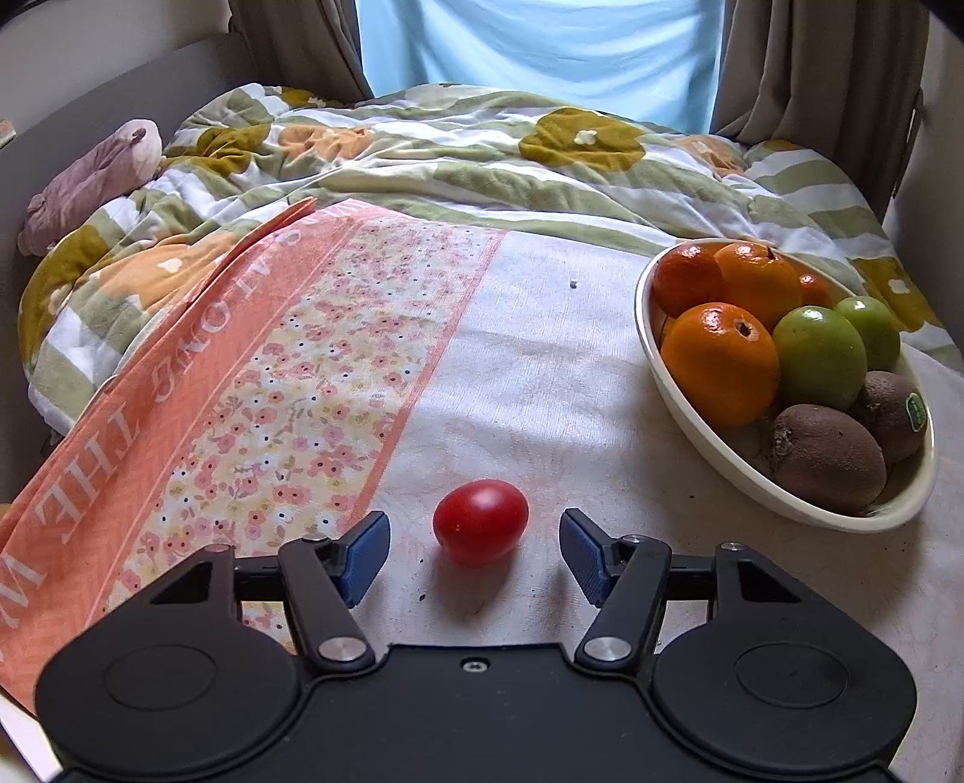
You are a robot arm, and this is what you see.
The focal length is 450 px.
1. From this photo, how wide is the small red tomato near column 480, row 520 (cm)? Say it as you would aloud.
Three centimetres
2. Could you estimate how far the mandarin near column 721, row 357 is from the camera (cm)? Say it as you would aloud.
Sixteen centimetres
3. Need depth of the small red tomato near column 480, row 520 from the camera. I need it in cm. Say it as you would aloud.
Fifteen centimetres
